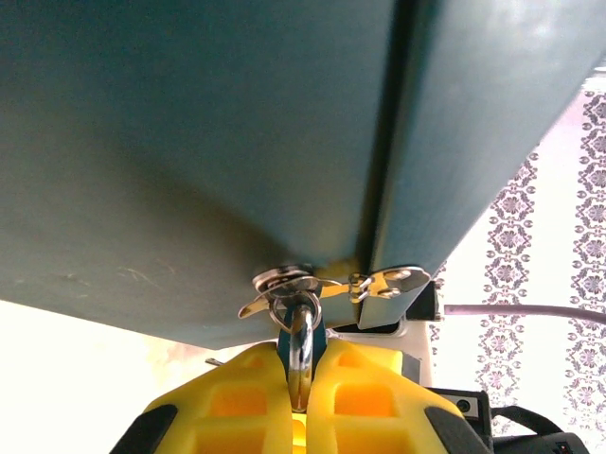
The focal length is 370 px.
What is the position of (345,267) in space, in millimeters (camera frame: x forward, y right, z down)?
(94, 12, 9)

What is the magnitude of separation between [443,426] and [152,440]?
0.044 m

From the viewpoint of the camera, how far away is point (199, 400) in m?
0.065

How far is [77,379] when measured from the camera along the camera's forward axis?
13.4cm

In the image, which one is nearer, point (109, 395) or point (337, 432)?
point (337, 432)

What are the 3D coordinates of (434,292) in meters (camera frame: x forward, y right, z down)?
(0.210, 0.078, 0.035)

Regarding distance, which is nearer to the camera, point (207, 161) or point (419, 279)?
point (207, 161)

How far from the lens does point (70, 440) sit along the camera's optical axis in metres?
0.134

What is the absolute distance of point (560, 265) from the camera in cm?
62.4

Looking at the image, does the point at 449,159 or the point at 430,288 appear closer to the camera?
the point at 449,159

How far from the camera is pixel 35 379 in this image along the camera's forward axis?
0.382 feet

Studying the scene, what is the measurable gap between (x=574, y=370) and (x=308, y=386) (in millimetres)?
727

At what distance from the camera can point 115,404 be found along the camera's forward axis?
158mm

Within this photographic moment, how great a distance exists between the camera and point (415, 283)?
106 millimetres

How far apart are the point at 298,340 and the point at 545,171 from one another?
72.6 cm

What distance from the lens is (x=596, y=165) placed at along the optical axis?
631mm

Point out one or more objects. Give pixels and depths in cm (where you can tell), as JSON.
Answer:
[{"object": "padlock", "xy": [301, 333], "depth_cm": 7.8}, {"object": "metal hasp", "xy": [327, 282]}, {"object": "dark teal box", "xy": [189, 142], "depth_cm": 4.8}]

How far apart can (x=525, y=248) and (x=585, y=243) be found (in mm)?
94
